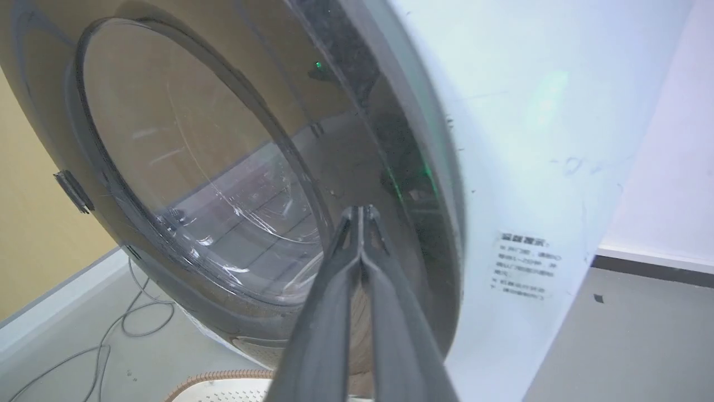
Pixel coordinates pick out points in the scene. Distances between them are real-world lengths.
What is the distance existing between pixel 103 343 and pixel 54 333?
0.679ft

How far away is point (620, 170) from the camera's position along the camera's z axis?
10.7 centimetres

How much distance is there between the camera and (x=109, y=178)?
0.312 metres

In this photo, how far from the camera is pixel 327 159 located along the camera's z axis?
0.410 feet

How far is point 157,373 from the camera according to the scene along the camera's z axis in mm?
607

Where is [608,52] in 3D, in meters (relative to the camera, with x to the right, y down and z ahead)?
(0.089, -0.052, 0.090)

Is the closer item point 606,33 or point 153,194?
point 606,33

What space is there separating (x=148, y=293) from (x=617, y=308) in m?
1.254

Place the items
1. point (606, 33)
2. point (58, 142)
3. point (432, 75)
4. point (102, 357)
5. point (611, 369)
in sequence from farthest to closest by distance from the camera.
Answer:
point (102, 357)
point (611, 369)
point (58, 142)
point (432, 75)
point (606, 33)

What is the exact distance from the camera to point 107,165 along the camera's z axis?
30.4 cm

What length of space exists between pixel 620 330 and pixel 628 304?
8.3cm

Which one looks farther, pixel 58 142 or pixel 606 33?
pixel 58 142

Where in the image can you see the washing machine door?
(194,167)

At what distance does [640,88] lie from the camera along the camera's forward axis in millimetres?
91

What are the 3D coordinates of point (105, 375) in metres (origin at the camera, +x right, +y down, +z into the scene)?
(-0.599, 0.422, 0.615)

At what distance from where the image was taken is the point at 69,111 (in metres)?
0.251

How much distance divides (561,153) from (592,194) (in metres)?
0.024

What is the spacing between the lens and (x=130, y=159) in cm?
30.4
